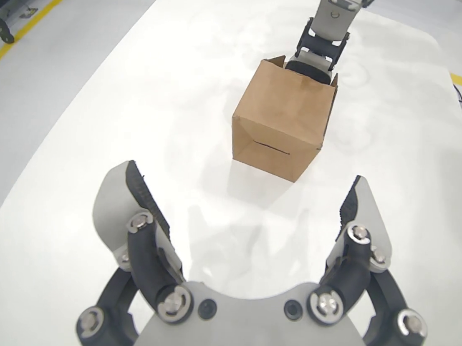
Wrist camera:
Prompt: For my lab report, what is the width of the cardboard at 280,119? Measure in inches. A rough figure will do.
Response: Around 3 in across.

